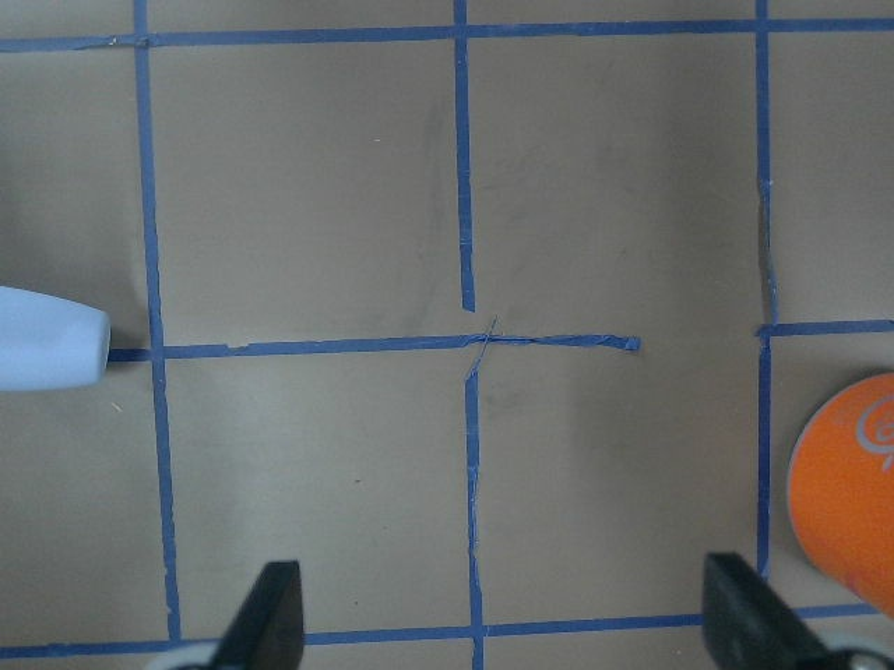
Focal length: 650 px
[INFO] the large orange can at pixel (843,459) lateral position vs fingertips: 10.5 inches right
[INFO] the large orange can at pixel (843,459) z-depth: 18.2 inches
